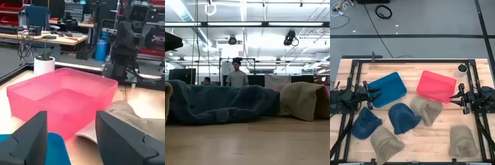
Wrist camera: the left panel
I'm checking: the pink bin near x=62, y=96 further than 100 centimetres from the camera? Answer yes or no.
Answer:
no
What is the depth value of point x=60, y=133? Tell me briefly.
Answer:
Around 38.0 centimetres.
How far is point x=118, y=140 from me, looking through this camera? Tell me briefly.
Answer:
About 7.7 centimetres from the camera.
